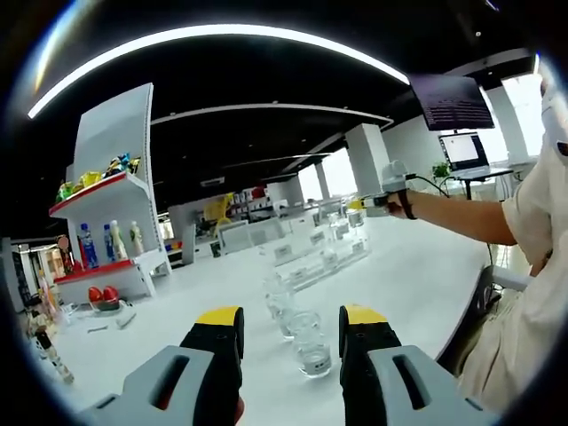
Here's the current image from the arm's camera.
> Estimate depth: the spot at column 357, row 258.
I'd say 55.3 cm.
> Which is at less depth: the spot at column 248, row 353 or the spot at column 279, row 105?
The spot at column 248, row 353, by the look of it.
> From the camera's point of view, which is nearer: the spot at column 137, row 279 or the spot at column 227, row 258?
The spot at column 137, row 279 is closer.
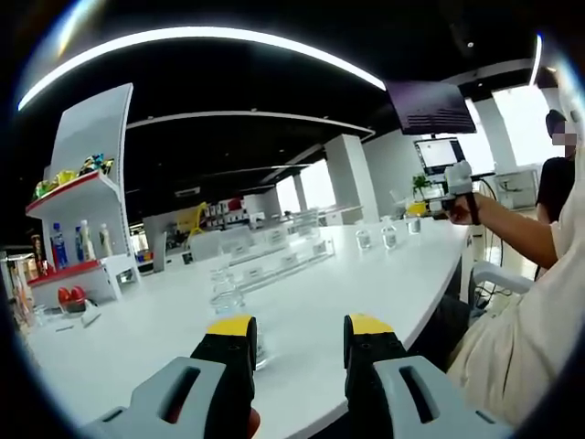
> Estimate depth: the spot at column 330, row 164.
I'd say 491.7 cm.
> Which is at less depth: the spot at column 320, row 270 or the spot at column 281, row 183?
The spot at column 320, row 270, by the look of it.
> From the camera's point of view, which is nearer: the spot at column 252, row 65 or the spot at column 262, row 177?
The spot at column 252, row 65 is closer.
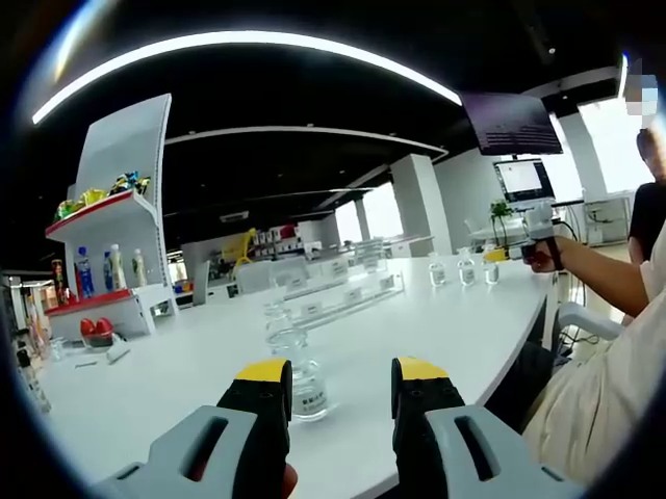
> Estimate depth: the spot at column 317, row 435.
I'd say 14.6 cm.
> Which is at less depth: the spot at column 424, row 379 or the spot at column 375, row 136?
The spot at column 424, row 379, by the look of it.
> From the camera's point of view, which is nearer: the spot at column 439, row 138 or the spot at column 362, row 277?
The spot at column 362, row 277 is closer.
